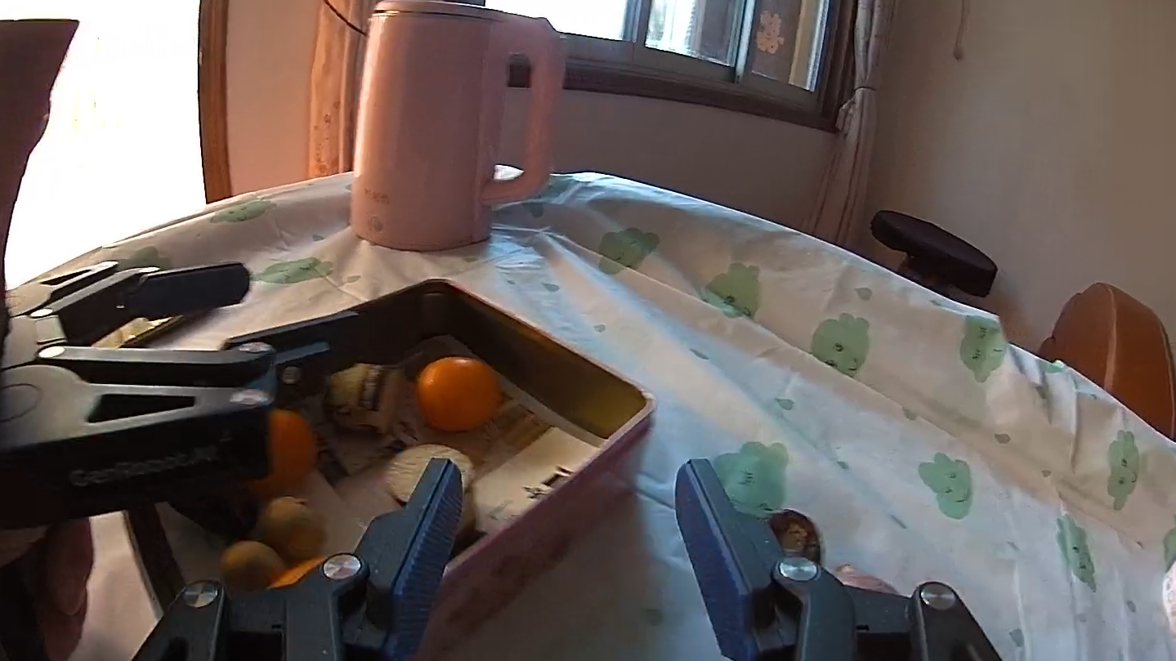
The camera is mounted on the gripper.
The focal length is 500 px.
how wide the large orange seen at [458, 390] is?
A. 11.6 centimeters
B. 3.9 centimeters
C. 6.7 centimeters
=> B
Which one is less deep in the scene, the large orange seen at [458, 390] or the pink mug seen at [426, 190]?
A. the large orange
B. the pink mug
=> A
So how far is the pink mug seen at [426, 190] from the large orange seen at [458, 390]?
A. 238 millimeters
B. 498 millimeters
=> A
